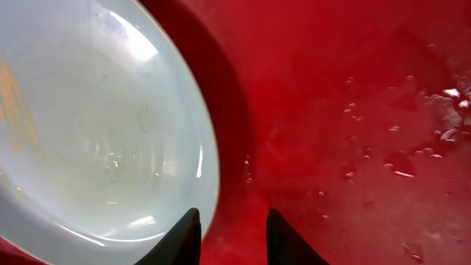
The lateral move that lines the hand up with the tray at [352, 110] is 5.2 centimetres to the right.
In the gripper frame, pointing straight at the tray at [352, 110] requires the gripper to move up.
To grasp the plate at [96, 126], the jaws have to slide left.
